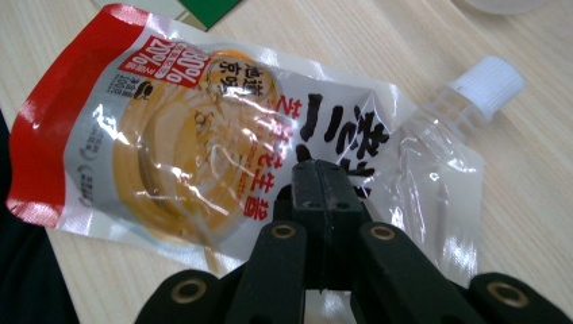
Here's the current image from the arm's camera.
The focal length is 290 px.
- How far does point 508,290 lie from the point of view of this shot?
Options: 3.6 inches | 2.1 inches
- 2.1 inches
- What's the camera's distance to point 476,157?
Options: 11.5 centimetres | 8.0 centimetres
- 11.5 centimetres
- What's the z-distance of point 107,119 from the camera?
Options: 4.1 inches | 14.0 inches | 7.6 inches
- 4.1 inches
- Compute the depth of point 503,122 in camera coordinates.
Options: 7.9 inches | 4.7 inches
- 4.7 inches
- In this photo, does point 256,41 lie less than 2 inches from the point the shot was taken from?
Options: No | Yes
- No
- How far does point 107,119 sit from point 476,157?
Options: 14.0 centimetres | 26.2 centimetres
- 14.0 centimetres
